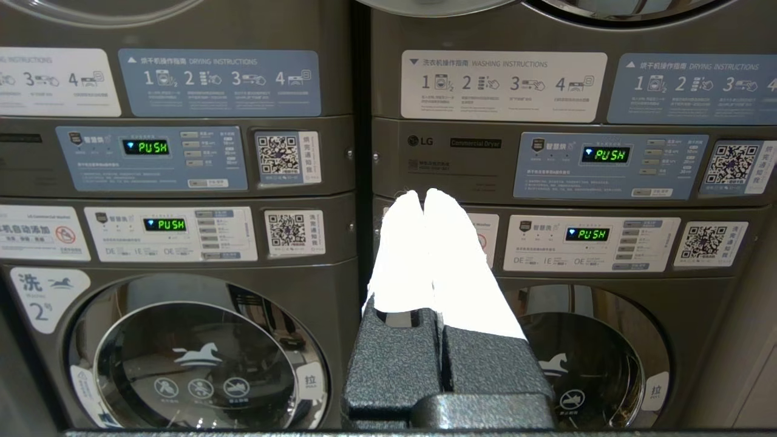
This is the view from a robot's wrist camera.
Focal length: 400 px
Question: Set the gripper width for the QR sticker seen at (295, 226): how wide is it (cm)? A rough figure will do.
Answer: 10 cm

